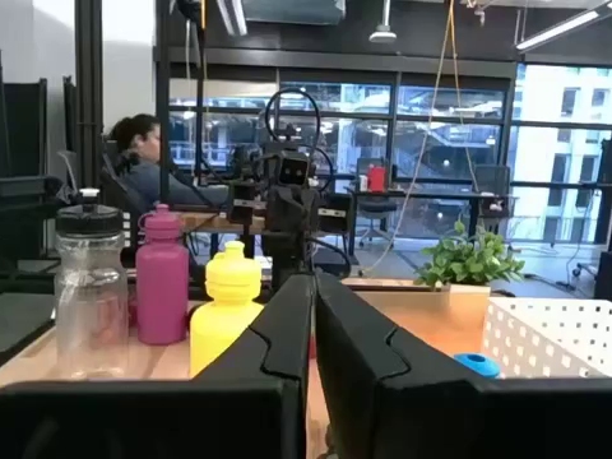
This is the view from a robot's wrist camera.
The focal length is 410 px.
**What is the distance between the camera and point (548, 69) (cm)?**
466.2 cm.

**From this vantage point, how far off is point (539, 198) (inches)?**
I'd say 195.0 in.

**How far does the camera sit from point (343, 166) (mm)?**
Its depth is about 4861 mm.

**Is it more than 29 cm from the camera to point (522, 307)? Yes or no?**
yes

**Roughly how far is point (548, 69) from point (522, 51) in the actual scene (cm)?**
Roughly 36.5 cm in a straight line.

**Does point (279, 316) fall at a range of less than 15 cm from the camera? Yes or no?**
yes

